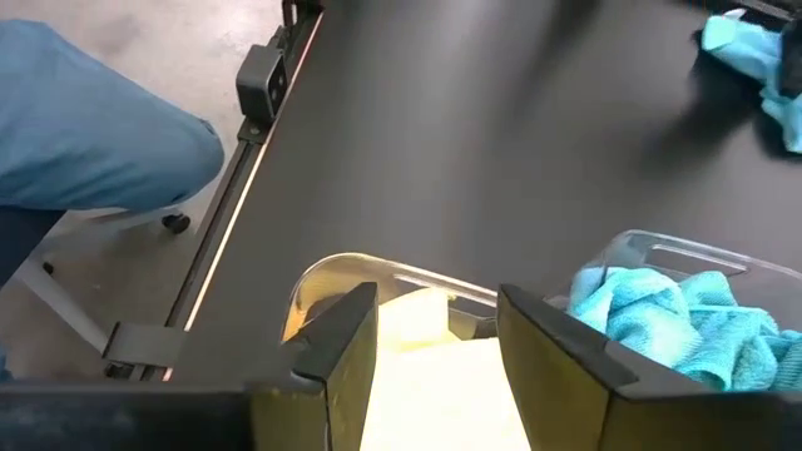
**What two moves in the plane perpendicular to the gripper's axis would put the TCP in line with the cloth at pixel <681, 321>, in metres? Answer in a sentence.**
In the gripper's frame, pointing the fingers straight at the cloth at pixel <681, 321> calls for a shift of 0.150 metres to the right and 0.077 metres down.

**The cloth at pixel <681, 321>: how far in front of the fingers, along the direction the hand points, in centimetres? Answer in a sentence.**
Only counting the approach direction, the cloth at pixel <681, 321> is forward of the fingertip plane by 10.4 centimetres.

